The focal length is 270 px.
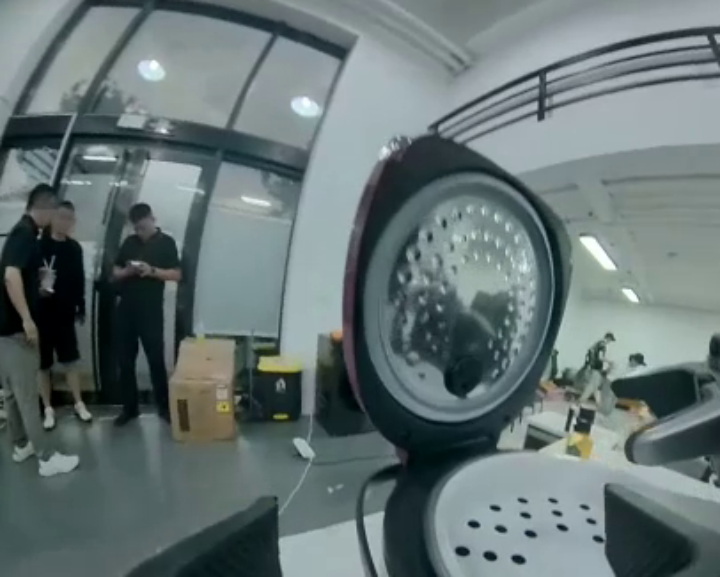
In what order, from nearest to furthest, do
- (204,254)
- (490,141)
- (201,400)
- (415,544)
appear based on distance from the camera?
(415,544) < (201,400) < (490,141) < (204,254)

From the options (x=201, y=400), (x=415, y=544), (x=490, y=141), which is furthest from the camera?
(x=490, y=141)

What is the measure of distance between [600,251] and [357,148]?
3.004 metres

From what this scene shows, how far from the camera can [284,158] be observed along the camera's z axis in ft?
9.735

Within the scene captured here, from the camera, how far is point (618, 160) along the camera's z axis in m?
1.225

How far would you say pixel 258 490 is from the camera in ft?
4.296

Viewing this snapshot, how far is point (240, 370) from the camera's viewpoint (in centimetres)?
252.6

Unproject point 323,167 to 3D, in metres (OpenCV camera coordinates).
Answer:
(-0.417, -1.279, 2.975)

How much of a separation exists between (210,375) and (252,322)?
908 mm

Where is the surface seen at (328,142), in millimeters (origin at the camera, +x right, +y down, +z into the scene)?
(-387, -1574, 2989)

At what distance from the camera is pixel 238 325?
2.816m

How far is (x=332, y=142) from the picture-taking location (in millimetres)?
3003

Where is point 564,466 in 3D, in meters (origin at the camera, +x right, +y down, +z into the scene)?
(0.196, 0.171, 0.173)

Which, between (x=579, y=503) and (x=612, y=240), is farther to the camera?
(x=612, y=240)

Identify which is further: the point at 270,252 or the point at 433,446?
the point at 270,252

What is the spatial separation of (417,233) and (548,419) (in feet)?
6.336

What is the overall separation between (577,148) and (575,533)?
219.0 cm

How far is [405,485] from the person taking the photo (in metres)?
0.176

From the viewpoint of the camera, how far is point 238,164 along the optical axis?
2.852 m

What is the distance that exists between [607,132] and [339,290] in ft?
8.876

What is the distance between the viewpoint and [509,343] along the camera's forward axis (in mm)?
252

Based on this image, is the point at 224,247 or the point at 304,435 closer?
the point at 304,435

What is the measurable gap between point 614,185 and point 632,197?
0.275m
